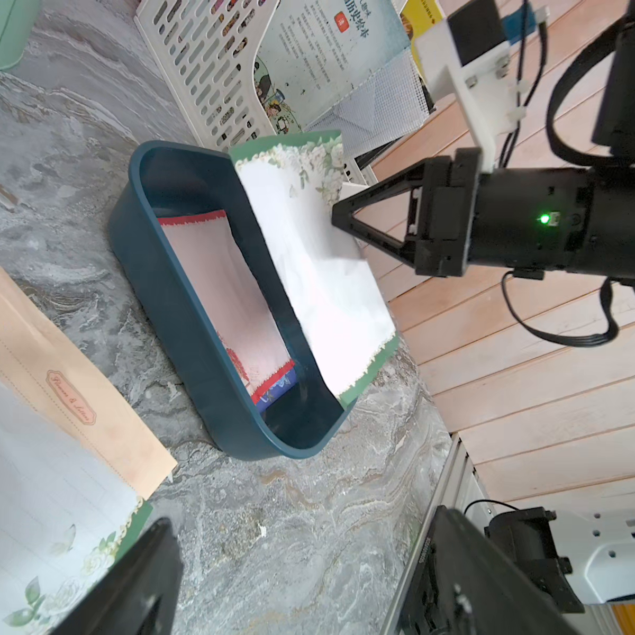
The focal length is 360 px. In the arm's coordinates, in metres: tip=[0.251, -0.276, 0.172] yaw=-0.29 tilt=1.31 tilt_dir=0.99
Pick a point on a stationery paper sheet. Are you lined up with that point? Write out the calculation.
Stationery paper sheet: at (315, 263)
Where the gripper would land if lowered vertically: (74, 583)
Offset right in the picture ≈ 0.046 m
Offset up in the picture ≈ 0.169 m
Picture right, in the arm's axes = (cos(yaw), sin(yaw)) = (cos(-0.29), sin(-0.29)) = (0.958, -0.286)
Picture up, in the arm's axes = (-sin(yaw), cos(yaw)) = (0.286, 0.958)
Move = offset right × picture right + offset up × picture up = 0.046 × (0.958, -0.286) + 0.169 × (0.286, 0.958) = (0.092, 0.149) m
New position = tip + move = (0.251, -0.276) + (0.092, 0.149) = (0.343, -0.127) m
Length of the move = √(0.092² + 0.149²) = 0.175 m
Lined up (within 0.02 m)? 0.175 ≥ 0.02, so no
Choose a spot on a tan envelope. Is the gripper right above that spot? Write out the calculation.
Tan envelope: at (57, 373)
Where the gripper would land if lowered vertically: (74, 583)
Offset right in the picture ≈ -0.052 m
Offset up in the picture ≈ 0.079 m
Picture right, in the arm's axes = (cos(yaw), sin(yaw)) = (cos(-0.29), sin(-0.29)) = (0.958, -0.286)
Picture up, in the arm's axes = (-sin(yaw), cos(yaw)) = (0.286, 0.958)
Move = offset right × picture right + offset up × picture up = -0.052 × (0.958, -0.286) + 0.079 × (0.286, 0.958) = (-0.027, 0.091) m
New position = tip + move = (0.251, -0.276) + (-0.027, 0.091) = (0.224, -0.185) m
Length of the move = √((-0.027)² + 0.091²) = 0.095 m
Lined up (within 0.02 m)? 0.095 ≥ 0.02, so no
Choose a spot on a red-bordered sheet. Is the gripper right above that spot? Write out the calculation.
Red-bordered sheet: at (221, 291)
Where the gripper would land if lowered vertically: (74, 583)
Offset right in the picture ≈ 0.038 m
Offset up in the picture ≈ 0.213 m
Picture right, in the arm's axes = (cos(yaw), sin(yaw)) = (cos(-0.29), sin(-0.29)) = (0.958, -0.286)
Picture up, in the arm's axes = (-sin(yaw), cos(yaw)) = (0.286, 0.958)
Move = offset right × picture right + offset up × picture up = 0.038 × (0.958, -0.286) + 0.213 × (0.286, 0.958) = (0.097, 0.193) m
New position = tip + move = (0.251, -0.276) + (0.097, 0.193) = (0.348, -0.083) m
Length of the move = √(0.097² + 0.193²) = 0.216 m
Lined up (within 0.02 m)? 0.216 ≥ 0.02, so no
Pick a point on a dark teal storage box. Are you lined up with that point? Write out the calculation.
Dark teal storage box: at (139, 263)
Where the gripper would land if lowered vertically: (74, 583)
Offset right in the picture ≈ -0.038 m (as if seen from straight overhead; perspective puts the point's pixel right of the landing spot)
Offset up in the picture ≈ 0.169 m
Picture right, in the arm's axes = (cos(yaw), sin(yaw)) = (cos(-0.29), sin(-0.29)) = (0.958, -0.286)
Picture up, in the arm's axes = (-sin(yaw), cos(yaw)) = (0.286, 0.958)
Move = offset right × picture right + offset up × picture up = -0.038 × (0.958, -0.286) + 0.169 × (0.286, 0.958) = (0.012, 0.173) m
New position = tip + move = (0.251, -0.276) + (0.012, 0.173) = (0.263, -0.103) m
Length of the move = √(0.012² + 0.173²) = 0.173 m
Lined up (within 0.02 m)? 0.173 ≥ 0.02, so no
